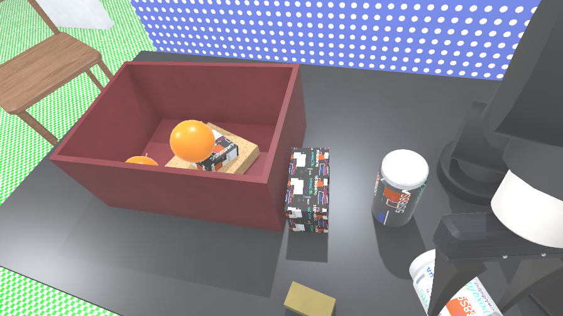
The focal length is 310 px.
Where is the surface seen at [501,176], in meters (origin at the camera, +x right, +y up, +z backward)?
(0.365, -0.031, -0.508)

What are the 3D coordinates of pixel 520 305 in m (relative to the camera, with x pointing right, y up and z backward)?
(0.343, -0.212, -0.440)

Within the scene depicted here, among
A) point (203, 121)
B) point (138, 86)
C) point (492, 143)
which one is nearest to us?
point (492, 143)

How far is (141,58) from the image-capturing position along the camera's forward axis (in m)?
0.965

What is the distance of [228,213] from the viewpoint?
539 mm

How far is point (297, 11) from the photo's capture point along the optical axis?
2.594 feet

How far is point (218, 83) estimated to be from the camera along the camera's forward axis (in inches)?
25.04

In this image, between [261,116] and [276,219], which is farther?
[261,116]

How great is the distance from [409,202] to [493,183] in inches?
7.11

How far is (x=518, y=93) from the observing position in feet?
0.561

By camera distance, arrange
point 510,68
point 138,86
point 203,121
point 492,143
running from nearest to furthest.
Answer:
point 510,68
point 492,143
point 138,86
point 203,121

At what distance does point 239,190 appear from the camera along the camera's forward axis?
45.5cm

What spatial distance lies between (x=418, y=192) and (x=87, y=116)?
582 millimetres

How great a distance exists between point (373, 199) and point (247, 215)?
0.717ft

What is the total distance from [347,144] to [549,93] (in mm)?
492

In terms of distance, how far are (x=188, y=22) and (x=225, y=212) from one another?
668 millimetres

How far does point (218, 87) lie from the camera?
25.41 inches

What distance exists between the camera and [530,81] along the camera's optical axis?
162 mm

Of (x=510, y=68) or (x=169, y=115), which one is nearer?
(x=510, y=68)

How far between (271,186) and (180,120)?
1.381ft

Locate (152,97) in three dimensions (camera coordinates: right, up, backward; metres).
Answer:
(-0.303, 0.142, -0.719)

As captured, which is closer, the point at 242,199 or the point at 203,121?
the point at 242,199

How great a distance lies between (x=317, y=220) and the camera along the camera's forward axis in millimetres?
504
